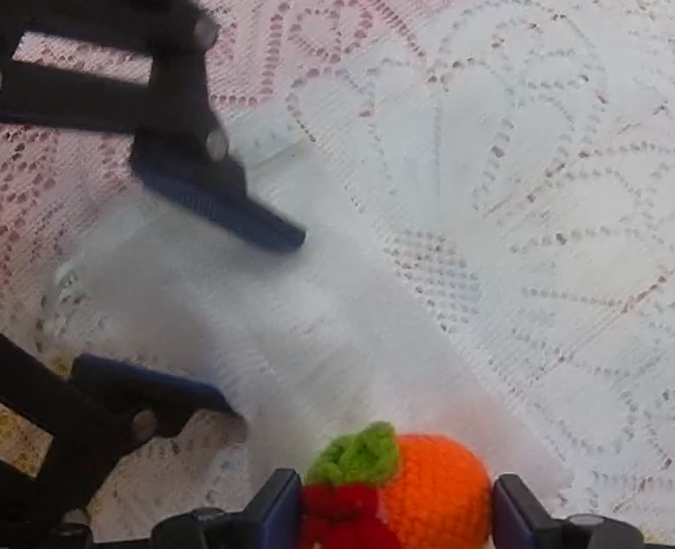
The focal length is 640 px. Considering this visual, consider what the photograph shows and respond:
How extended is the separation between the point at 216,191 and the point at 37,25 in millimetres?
62

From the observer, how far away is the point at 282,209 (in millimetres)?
187

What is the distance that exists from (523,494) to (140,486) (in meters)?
0.105

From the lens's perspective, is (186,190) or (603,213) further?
(603,213)

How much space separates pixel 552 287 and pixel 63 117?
0.456ft

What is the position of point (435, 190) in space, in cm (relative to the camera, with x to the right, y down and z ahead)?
(2.9, -2.5, 19.0)

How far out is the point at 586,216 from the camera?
0.190m

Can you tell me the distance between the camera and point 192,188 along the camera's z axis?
15.3 cm

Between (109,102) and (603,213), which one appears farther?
(603,213)

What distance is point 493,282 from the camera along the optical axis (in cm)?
18.4

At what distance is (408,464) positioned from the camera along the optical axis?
0.136 meters

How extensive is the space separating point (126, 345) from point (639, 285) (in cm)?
15.4

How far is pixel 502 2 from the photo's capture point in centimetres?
20.7

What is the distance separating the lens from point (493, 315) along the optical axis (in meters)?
0.182

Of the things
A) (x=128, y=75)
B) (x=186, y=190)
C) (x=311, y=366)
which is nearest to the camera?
(x=186, y=190)

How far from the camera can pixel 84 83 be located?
12.2 cm

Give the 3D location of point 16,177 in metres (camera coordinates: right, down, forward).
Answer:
(-0.103, -0.033, 0.189)

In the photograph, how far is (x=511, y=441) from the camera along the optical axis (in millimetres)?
174

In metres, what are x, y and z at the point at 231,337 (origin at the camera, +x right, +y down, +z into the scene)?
(-0.030, 0.017, 0.179)

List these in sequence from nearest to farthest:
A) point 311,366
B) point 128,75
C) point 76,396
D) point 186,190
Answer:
point 76,396, point 186,190, point 311,366, point 128,75

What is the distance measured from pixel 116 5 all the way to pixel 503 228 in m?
0.123

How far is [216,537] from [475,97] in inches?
6.02

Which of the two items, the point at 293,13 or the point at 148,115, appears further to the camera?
the point at 293,13
